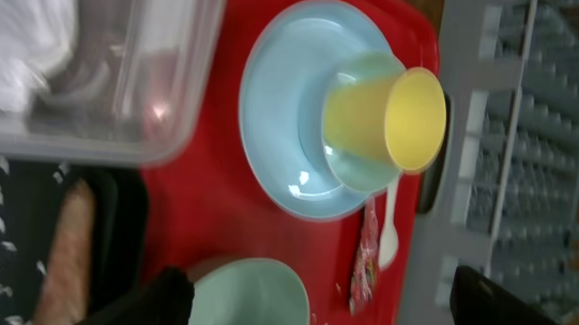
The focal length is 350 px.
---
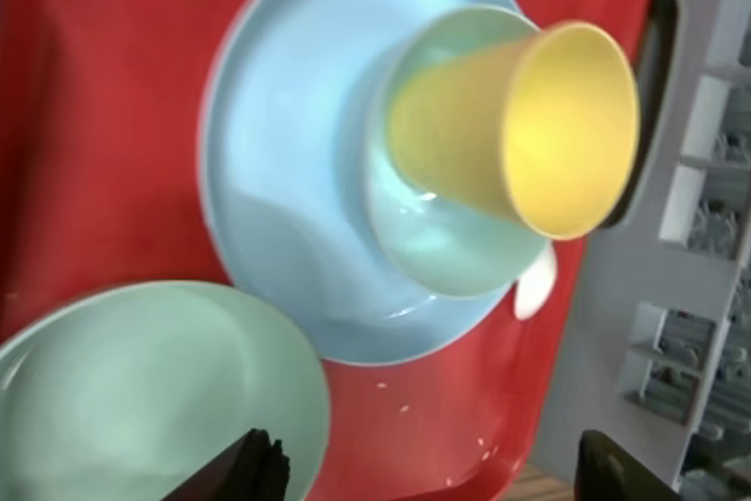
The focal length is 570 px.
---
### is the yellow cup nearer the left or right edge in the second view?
Right.

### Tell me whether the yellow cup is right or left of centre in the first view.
Right.

